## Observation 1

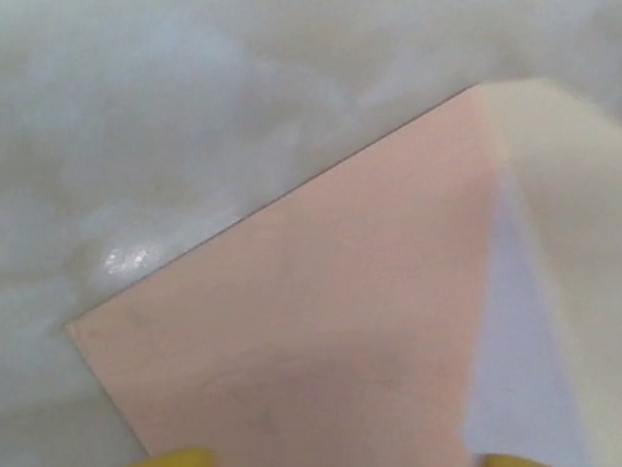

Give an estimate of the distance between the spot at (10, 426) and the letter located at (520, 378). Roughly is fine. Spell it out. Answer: twelve centimetres
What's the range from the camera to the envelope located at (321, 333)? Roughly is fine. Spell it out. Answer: fourteen centimetres
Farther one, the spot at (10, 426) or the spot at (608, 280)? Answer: the spot at (608, 280)
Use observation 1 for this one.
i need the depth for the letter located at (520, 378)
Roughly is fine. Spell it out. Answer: sixteen centimetres
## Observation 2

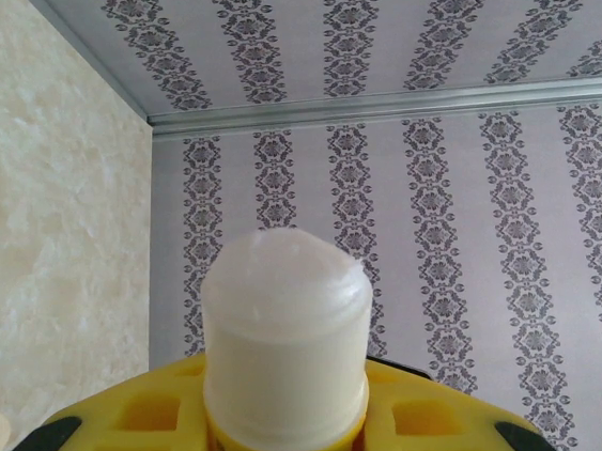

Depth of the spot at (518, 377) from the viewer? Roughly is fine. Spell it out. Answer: sixty-seven centimetres
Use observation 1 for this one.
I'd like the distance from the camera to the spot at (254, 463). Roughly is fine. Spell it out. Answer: thirteen centimetres
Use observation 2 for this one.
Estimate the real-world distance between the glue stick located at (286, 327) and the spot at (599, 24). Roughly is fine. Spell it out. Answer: seventy-five centimetres
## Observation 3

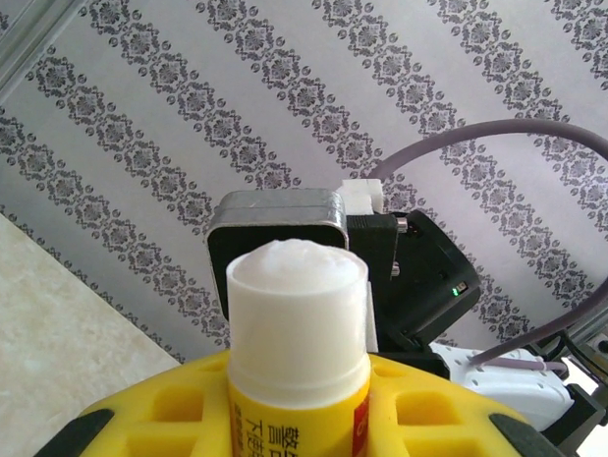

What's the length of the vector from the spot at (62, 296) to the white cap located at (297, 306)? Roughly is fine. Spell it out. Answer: sixty-four centimetres
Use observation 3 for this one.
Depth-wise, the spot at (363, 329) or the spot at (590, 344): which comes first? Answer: the spot at (363, 329)
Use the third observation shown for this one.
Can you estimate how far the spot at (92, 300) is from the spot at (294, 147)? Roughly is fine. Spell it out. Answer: forty-two centimetres
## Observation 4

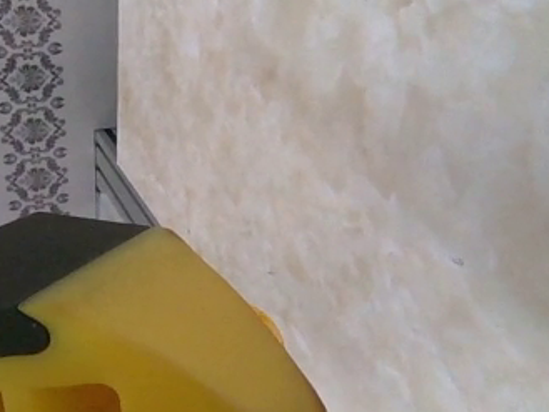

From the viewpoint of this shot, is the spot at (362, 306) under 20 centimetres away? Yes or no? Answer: no
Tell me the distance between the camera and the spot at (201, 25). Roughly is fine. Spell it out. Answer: forty-five centimetres
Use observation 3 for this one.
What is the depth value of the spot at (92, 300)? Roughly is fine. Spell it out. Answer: sixty-two centimetres
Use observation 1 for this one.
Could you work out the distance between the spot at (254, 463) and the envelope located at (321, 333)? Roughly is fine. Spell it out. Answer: three centimetres
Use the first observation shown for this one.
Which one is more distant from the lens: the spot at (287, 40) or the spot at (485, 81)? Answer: the spot at (485, 81)
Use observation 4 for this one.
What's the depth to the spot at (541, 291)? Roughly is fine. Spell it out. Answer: twenty-four centimetres
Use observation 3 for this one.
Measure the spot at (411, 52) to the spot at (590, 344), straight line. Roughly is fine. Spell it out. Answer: sixty-four centimetres
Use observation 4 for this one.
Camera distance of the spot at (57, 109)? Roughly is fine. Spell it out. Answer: sixty-nine centimetres
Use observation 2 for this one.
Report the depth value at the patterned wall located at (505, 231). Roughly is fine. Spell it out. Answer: seventy-one centimetres
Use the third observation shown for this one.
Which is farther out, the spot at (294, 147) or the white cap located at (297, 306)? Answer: the spot at (294, 147)
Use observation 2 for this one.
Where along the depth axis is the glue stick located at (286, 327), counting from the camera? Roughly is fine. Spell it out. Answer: five centimetres
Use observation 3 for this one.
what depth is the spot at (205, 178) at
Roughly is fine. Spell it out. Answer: sixty-six centimetres
